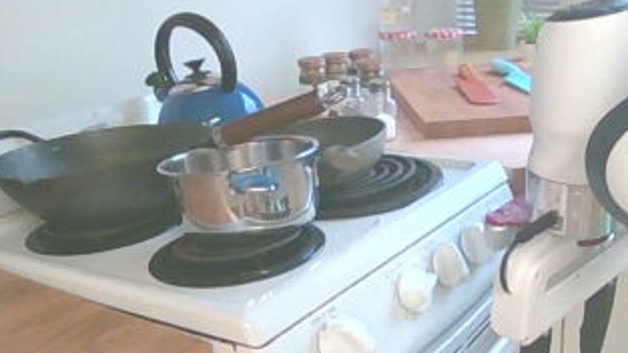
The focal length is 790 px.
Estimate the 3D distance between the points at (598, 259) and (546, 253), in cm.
9.2
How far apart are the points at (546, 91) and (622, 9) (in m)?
0.080
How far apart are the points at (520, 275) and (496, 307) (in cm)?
4.0
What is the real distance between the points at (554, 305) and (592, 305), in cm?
11.1
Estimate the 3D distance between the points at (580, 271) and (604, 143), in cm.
19.0
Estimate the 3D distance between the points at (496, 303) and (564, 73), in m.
0.190
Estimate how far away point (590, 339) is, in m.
0.774
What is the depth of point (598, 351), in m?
0.775
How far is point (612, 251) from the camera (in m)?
0.714
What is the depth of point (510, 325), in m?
0.640
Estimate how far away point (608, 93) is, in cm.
58.6
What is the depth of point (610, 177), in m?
0.512
